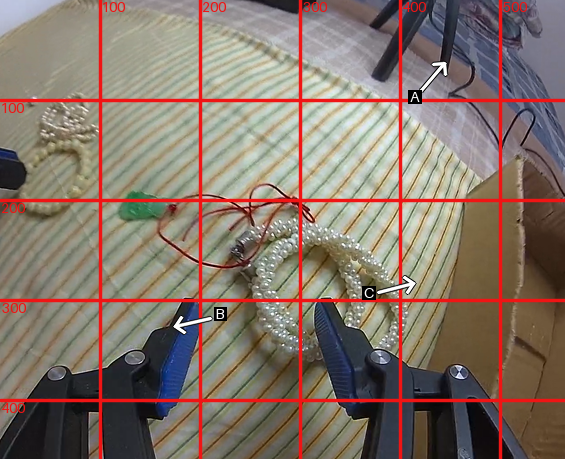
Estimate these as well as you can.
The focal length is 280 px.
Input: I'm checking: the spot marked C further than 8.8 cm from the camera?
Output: yep
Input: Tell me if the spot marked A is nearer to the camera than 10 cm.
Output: nope
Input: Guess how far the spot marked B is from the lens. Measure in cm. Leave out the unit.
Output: 9.0
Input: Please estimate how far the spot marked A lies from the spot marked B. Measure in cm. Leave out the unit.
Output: 38.4
